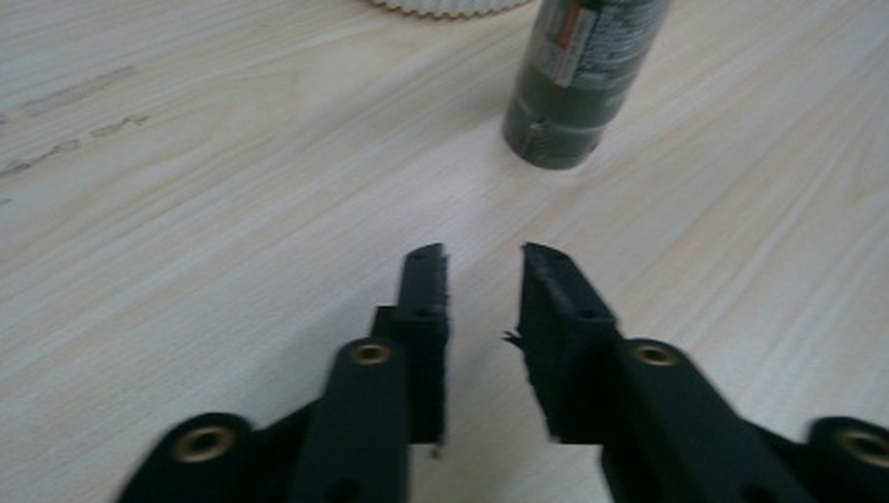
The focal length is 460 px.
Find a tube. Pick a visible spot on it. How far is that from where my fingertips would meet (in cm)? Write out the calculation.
Where the fingertips would meet: pixel (483, 281), depth ≈ 11.4 cm
Tube: pixel (579, 72), depth ≈ 13.6 cm
Forward = object depth - fingertip depth = 13.6 - 11.4 = 2.2 cm
Right of the fingertips ≈ 3.1 cm
Down from the fingertips ≈ -6.1 cm
Distance = sqrt(forward^2 + right^2 + down^2) = sqrt(2.2^2 + 3.1^2 + (-6.1)^2) = 7.2 cm
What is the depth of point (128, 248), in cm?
14.0
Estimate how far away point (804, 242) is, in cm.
17.1
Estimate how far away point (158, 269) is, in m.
0.138
